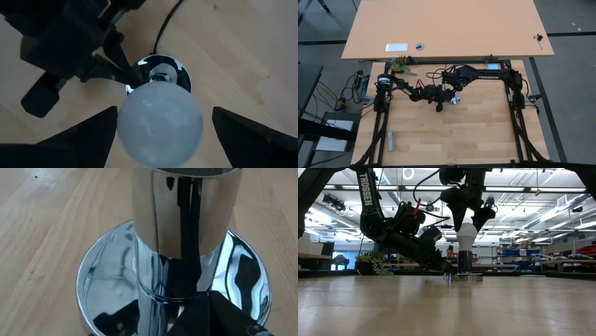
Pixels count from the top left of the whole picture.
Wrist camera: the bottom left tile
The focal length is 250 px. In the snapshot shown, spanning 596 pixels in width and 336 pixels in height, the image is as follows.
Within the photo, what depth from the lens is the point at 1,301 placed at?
0.137 meters

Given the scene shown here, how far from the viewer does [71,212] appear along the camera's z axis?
0.627 feet

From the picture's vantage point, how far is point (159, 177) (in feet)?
0.242

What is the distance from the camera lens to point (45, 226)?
180mm

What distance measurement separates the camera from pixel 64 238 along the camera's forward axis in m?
0.171

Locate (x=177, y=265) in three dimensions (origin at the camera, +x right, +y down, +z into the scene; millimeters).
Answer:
(11, 5, 93)

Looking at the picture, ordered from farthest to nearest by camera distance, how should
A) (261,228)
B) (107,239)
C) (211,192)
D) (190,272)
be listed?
(261,228) → (107,239) → (190,272) → (211,192)

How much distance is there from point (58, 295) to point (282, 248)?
0.472 feet

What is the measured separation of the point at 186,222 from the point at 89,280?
6.7 centimetres

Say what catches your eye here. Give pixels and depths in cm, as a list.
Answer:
- socket (183, 219): 8.0 cm

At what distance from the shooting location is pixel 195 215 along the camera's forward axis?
0.079 m

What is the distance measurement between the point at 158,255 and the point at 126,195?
126 mm

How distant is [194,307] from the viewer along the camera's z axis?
0.280 feet

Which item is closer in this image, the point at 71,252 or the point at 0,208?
the point at 71,252

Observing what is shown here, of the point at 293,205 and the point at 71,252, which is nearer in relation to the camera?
the point at 71,252

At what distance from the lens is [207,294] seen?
99mm

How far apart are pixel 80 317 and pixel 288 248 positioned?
139 millimetres

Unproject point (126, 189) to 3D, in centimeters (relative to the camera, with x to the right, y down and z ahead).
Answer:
(-1.8, -5.2, 21.5)
